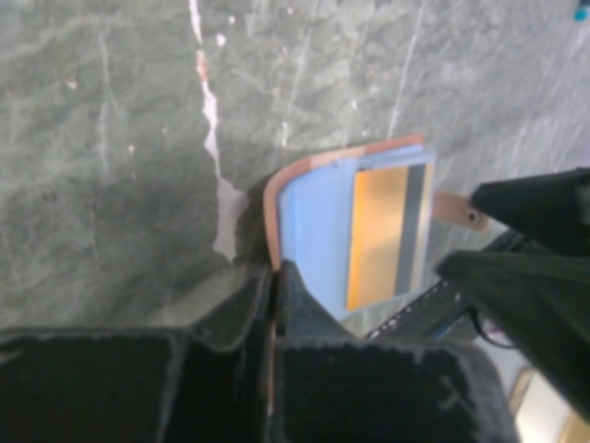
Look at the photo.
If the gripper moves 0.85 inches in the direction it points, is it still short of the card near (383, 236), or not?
yes

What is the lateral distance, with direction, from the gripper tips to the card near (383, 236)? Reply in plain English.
1.9 inches right, approximately.

